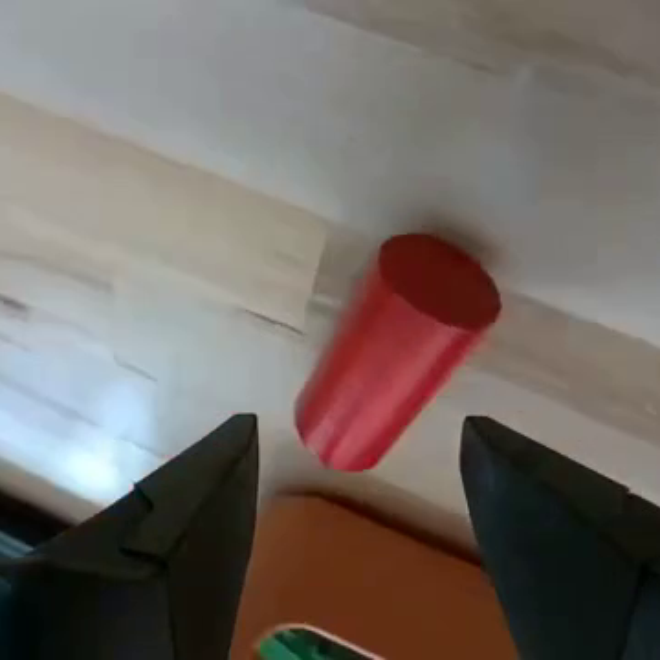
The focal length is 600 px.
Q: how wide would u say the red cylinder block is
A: 2.6 cm
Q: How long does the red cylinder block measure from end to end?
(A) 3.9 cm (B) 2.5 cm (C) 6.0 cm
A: C
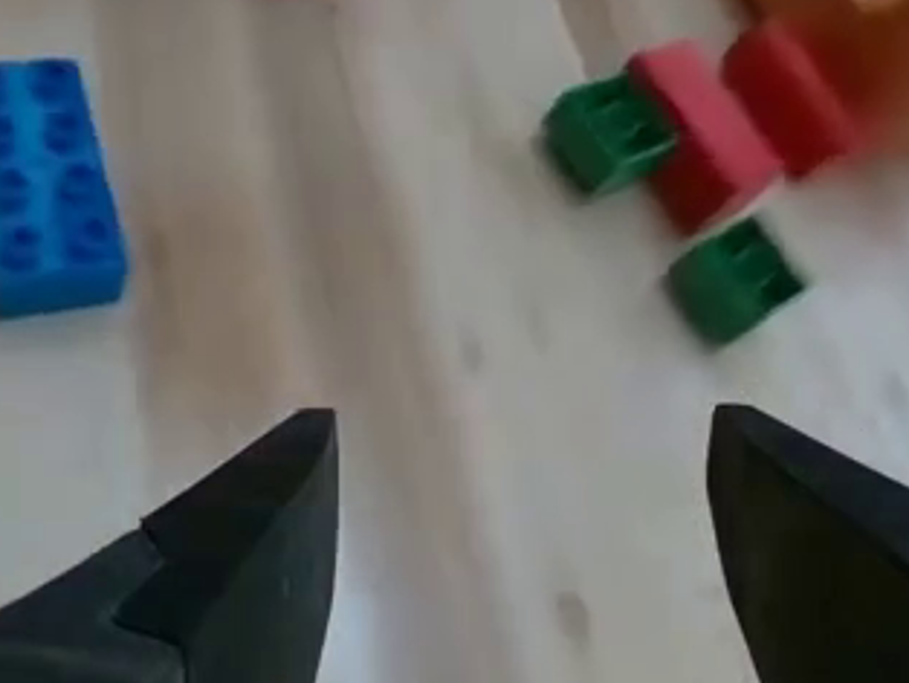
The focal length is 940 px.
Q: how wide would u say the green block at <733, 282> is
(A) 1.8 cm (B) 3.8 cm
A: B
